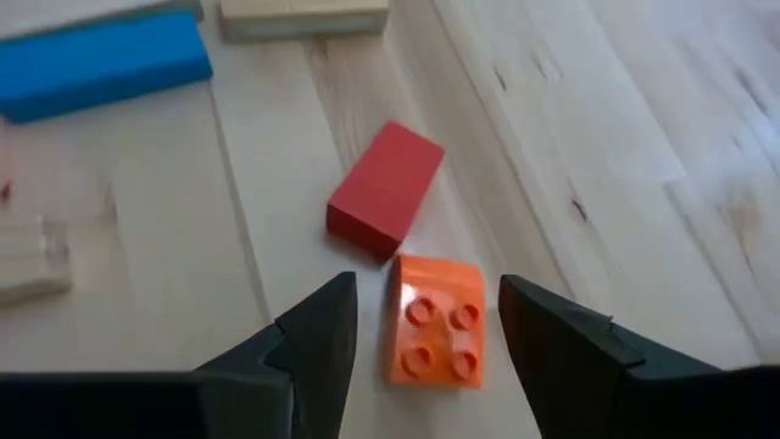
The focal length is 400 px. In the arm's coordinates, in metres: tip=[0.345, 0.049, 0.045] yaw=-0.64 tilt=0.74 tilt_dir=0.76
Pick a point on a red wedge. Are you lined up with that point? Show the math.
Red wedge: at (384, 189)
Spot straight below the gripper: (415, 305)
Gap right in the picture ~ -0.011 m
Gap up in the picture ~ 0.043 m
Picture right, in the arm's axes = (cos(yaw), sin(yaw)) = (cos(-0.64), sin(-0.64)) = (0.802, -0.597)
Picture up, in the arm's axes = (-sin(yaw), cos(yaw)) = (0.597, 0.802)
Move = gap right * picture right + gap up * picture up = -0.011 * (0.802, -0.597) + 0.043 * (0.597, 0.802) = (0.017, 0.041) m
Goal = tip + move = (0.345, 0.049) + (0.017, 0.041) = (0.362, 0.090) m
Distance to move = sqrt(0.017**2 + 0.041**2) = 0.044 m
Lined up (within 0.02 m)? 0.044 >= 0.02, so no
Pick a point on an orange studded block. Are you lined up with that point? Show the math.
Orange studded block: at (440, 323)
Spot straight below the gripper: (415, 305)
Gap right in the picture ~ 0.009 m
Gap up in the picture ~ -0.006 m
Picture right, in the arm's axes = (cos(yaw), sin(yaw)) = (cos(-0.64), sin(-0.64)) = (0.802, -0.597)
Picture up, in the arm's axes = (-sin(yaw), cos(yaw)) = (0.597, 0.802)
Move = gap right * picture right + gap up * picture up = 0.009 * (0.802, -0.597) + (-0.006) * (0.597, 0.802) = (0.004, -0.010) m
Goal = tip + move = (0.345, 0.049) + (0.004, -0.010) = (0.349, 0.039) m
Distance to move = sqrt(0.004**2 + (-0.010)**2) = 0.011 m
Lined up (within 0.02 m)? 0.011 < 0.02, so yes
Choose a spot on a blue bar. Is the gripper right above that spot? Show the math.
Blue bar: at (105, 67)
Spot straight below the gripper: (415, 305)
Gap right in the picture ~ -0.119 m
Gap up in the picture ~ 0.087 m
Picture right, in the arm's axes = (cos(yaw), sin(yaw)) = (cos(-0.64), sin(-0.64)) = (0.802, -0.597)
Picture up, in the arm's axes = (-sin(yaw), cos(yaw)) = (0.597, 0.802)
Move = gap right * picture right + gap up * picture up = -0.119 * (0.802, -0.597) + 0.087 * (0.597, 0.802) = (-0.043, 0.141) m
Goal = tip + move = (0.345, 0.049) + (-0.043, 0.141) = (0.302, 0.190) m
Distance to move = sqrt((-0.043)**2 + 0.141**2) = 0.147 m
Lined up (within 0.02 m)? 0.147 >= 0.02, so no
